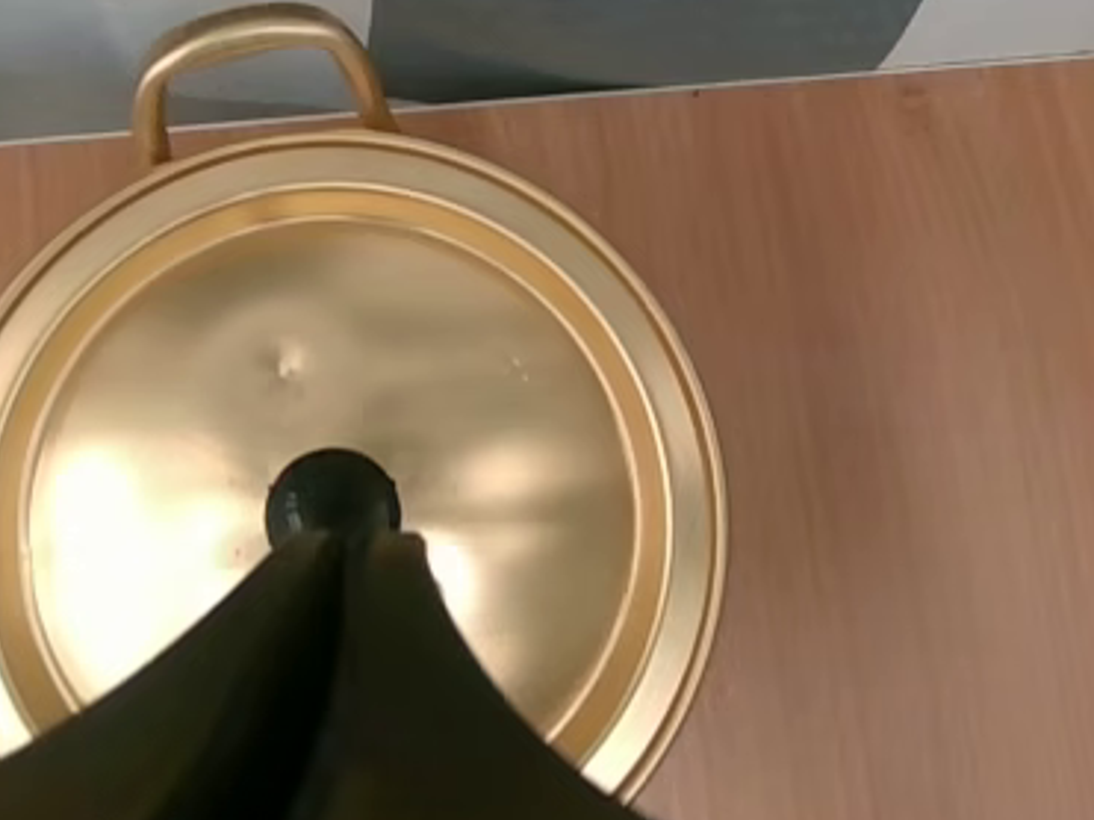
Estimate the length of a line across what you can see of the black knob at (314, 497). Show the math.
Physical span ≈ 2.6 cm
Opposite edges: (265, 499), (395, 494)
Apparent span = √((395 − 265)² + (499 − 494)²) = 130 px
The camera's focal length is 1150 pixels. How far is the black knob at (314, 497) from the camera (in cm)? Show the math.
Depth = focal length × physical span / apparent span = 1150 × 2.6 / 130 = 23.0 cm
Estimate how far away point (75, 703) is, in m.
0.242
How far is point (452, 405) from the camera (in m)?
0.257
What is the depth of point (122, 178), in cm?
32.6
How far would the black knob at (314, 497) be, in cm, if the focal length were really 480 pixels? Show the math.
Depth = focal length × physical span / apparent span = 480 × 2.6 / 130 = 9.6 cm
